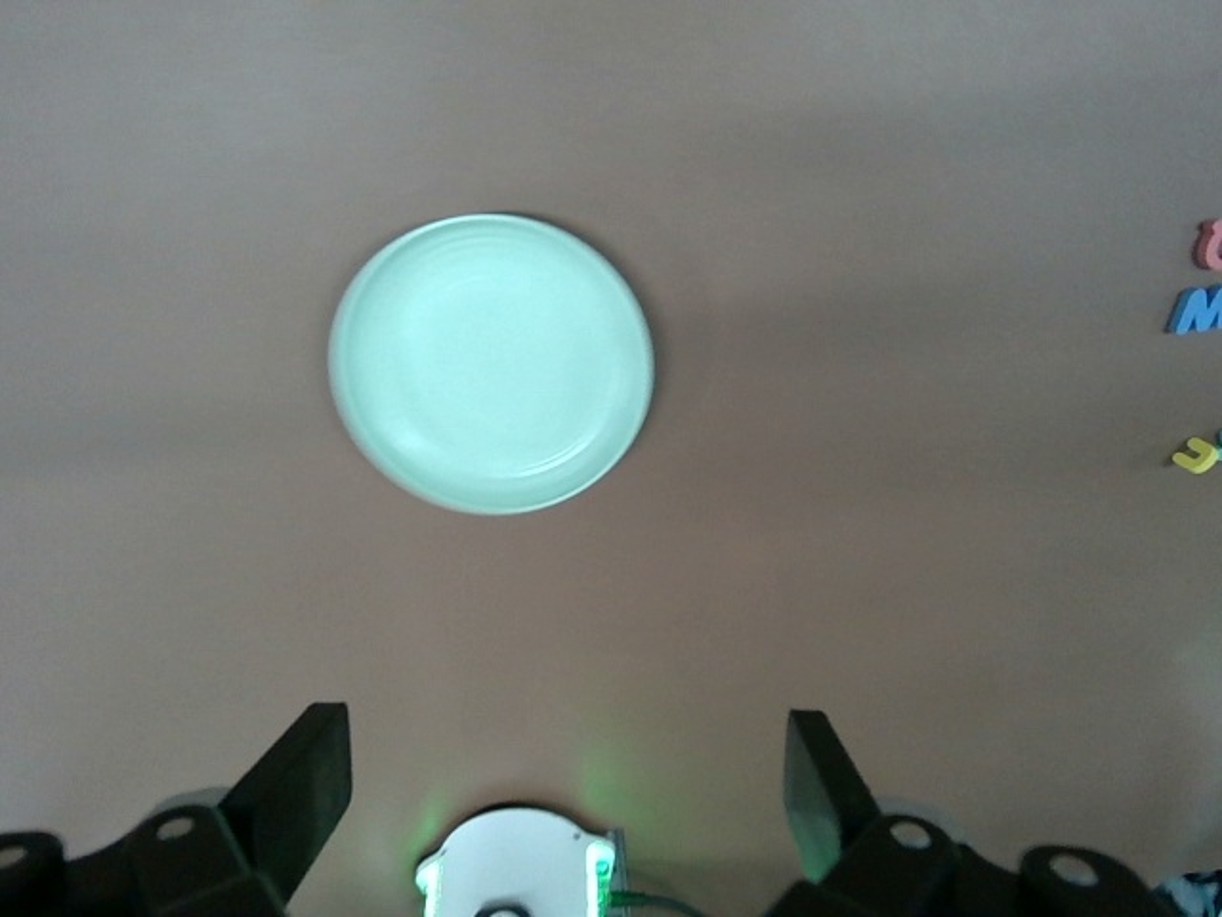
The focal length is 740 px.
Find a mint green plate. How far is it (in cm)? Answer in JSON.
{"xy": [493, 354], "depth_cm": 48.7}
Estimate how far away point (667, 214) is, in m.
0.460
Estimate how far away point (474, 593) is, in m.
0.574
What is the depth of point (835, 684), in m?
0.648
